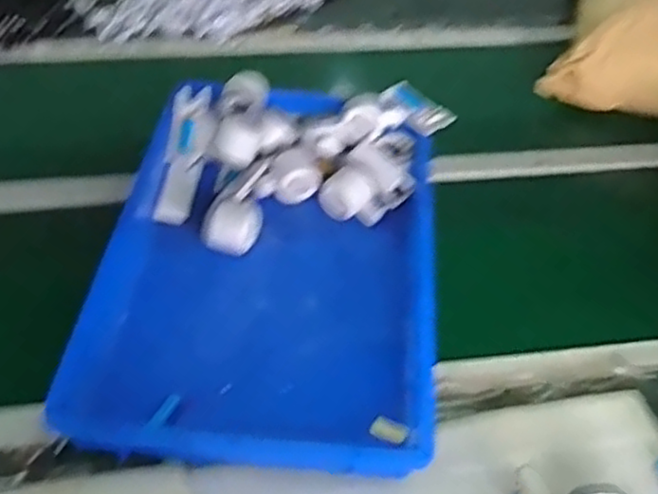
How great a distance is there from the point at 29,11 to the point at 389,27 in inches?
24.41

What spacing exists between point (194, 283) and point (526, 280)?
15.92 inches

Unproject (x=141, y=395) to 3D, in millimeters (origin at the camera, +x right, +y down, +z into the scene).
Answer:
(-191, 151, 706)

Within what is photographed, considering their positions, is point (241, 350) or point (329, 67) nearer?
point (241, 350)

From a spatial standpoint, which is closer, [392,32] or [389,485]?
[389,485]

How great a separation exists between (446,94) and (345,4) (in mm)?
280

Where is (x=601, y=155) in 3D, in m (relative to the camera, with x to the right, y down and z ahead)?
(0.415, -0.140, 1.043)

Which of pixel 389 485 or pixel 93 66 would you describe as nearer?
pixel 389 485

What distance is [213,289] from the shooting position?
821 millimetres

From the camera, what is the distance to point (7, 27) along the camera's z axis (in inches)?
44.93

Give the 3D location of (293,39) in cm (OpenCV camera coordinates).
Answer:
(-6.2, -36.1, 119.6)

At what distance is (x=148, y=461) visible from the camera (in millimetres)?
678

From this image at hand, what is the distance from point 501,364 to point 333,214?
0.932 feet

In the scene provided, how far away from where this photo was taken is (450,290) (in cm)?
82.3

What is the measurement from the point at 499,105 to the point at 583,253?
333 millimetres

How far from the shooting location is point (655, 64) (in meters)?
1.02

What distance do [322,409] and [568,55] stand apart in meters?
0.68

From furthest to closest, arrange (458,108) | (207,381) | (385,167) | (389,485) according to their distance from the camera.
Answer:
(458,108)
(385,167)
(207,381)
(389,485)

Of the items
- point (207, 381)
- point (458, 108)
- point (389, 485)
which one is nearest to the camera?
point (389, 485)

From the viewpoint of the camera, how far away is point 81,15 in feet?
3.93

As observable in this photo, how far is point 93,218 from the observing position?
892mm

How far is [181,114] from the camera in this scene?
92.9 centimetres

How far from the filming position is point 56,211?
0.90 metres
